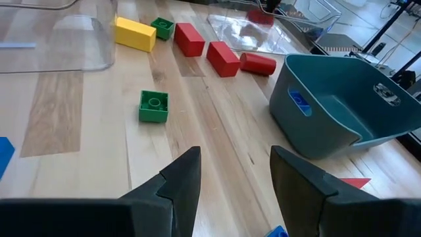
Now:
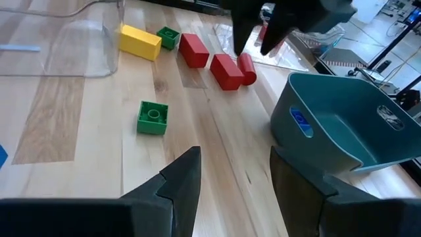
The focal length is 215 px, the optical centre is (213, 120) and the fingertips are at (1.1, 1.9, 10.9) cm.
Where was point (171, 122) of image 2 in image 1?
[172, 109]
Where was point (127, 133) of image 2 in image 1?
[130, 123]
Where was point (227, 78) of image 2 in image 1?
[224, 65]
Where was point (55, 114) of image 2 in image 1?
[57, 108]
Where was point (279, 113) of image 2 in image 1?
[278, 96]
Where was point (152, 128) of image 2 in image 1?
[154, 116]
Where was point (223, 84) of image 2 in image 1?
[220, 71]
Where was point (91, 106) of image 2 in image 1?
[91, 98]
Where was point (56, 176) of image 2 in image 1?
[64, 167]
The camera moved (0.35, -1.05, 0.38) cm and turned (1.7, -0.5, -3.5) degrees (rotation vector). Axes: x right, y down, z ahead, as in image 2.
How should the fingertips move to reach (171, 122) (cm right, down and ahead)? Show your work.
Same point in image 1: (172, 109)
Lens distortion: small
Corrected for the turn = (172, 109) rotated by (-1.7, 0.5, 3.5) degrees = (175, 113)
Shift in y = 113 − 122 = -9 px, too small to triangulate
Depth ≈ 27.6 cm
Right of the camera = (x − centre x) × depth ÷ focal length = (171 − 213) × 27.6 ÷ 215 = -5.4 cm
Down from the camera = (y − centre y) × depth ÷ focal length = (122 − 120) × 27.6 ÷ 215 = 0.3 cm
Offset = (right, down, depth) − fingertips = (-5.4, 0.3, 27.6) − (1.1, 1.9, 10.9) = (-6.5, -1.6, 16.7) cm
Would closing now pinch that exact spot? no
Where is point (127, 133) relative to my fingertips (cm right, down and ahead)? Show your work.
Same point in image 1: (130, 123)
Lens distortion: small
Corrected for the turn = (130, 123) rotated by (-1.7, 0.5, 3.5) degrees = (132, 124)
Shift in y = 124 − 133 = -9 px, too small to triangulate
Depth ≈ 24.4 cm
Right of the camera = (x − centre x) × depth ÷ focal length = (127 − 213) × 24.4 ÷ 215 = -9.8 cm
Down from the camera = (y − centre y) × depth ÷ focal length = (133 − 120) × 24.4 ÷ 215 = 1.5 cm
Offset = (right, down, depth) − fingertips = (-9.8, 1.5, 24.4) − (1.1, 1.9, 10.9) = (-10.9, -0.4, 13.5) cm
Would closing now pinch that exact spot? no
